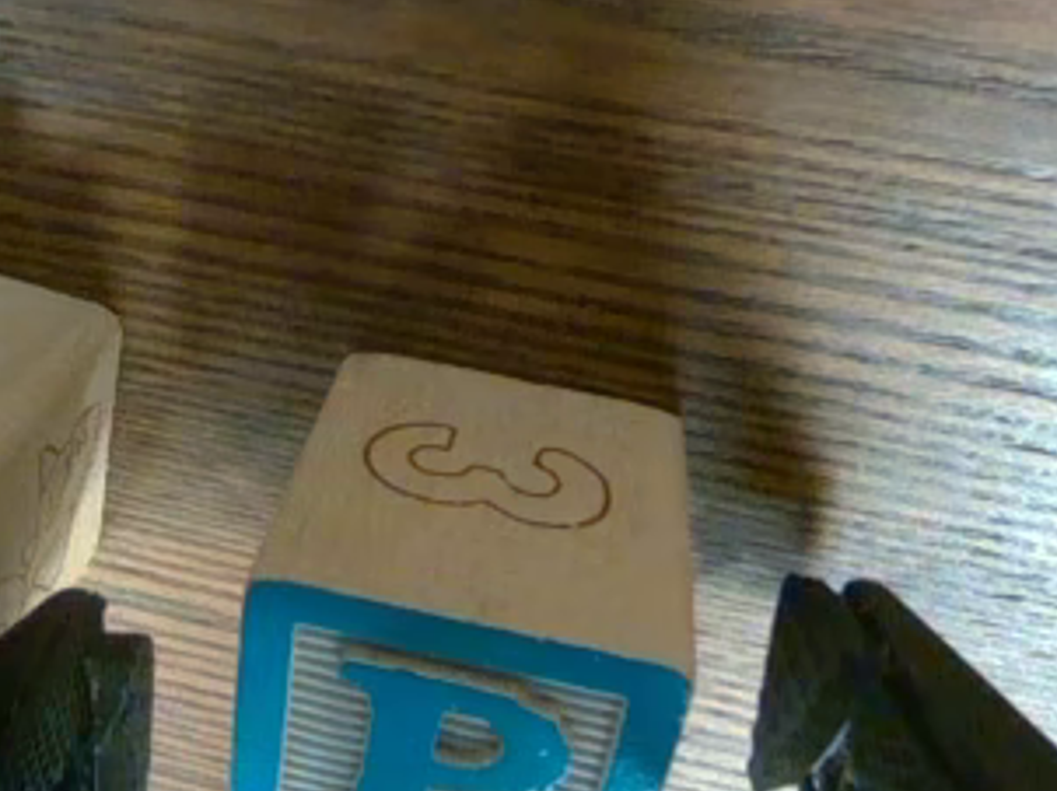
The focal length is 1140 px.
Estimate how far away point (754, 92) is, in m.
0.085
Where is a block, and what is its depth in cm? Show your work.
Location: (463, 680)
Endpoints: (246, 607), (690, 635)
Span in pixels = sqrt((690 - 246)**2 + (635 - 607)**2) = 445 px
Real span ~ 2.9 cm
Depth = focal length * real span / span in pixels = 1140 * 2.9 / 445 = 7.4 cm
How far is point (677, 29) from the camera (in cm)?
8.4
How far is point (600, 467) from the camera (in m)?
0.090
